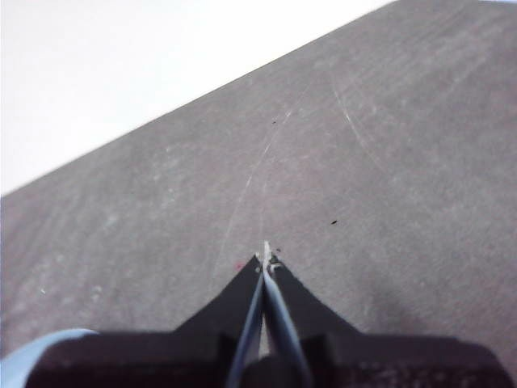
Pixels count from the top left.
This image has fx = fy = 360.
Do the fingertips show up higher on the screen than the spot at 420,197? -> No.
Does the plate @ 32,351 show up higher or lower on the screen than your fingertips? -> Lower.
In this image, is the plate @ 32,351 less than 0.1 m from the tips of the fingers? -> No.
